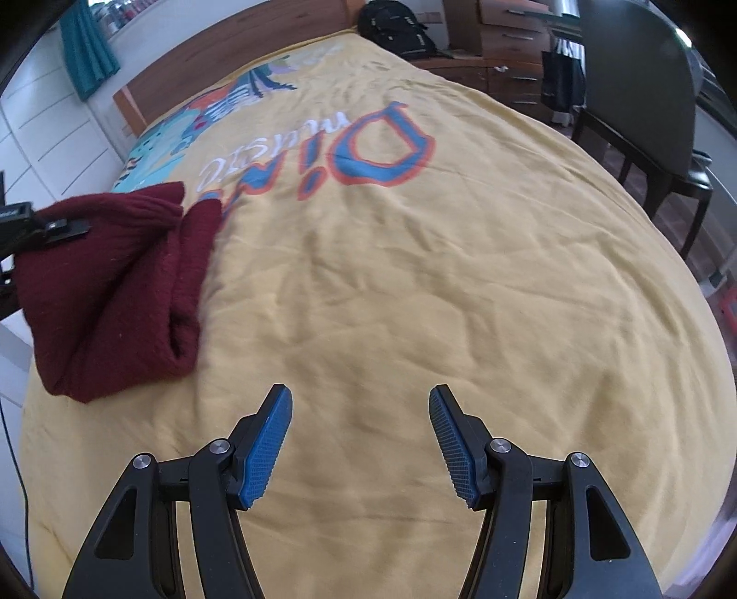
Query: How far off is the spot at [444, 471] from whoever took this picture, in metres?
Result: 0.128 metres.
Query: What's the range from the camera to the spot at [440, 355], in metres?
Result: 0.156 metres.
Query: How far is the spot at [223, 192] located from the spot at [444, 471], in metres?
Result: 0.393 metres.
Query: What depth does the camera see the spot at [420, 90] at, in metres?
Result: 0.428 metres.
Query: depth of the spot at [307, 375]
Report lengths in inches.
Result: 6.7 inches.
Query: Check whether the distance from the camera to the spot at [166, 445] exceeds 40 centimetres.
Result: No.
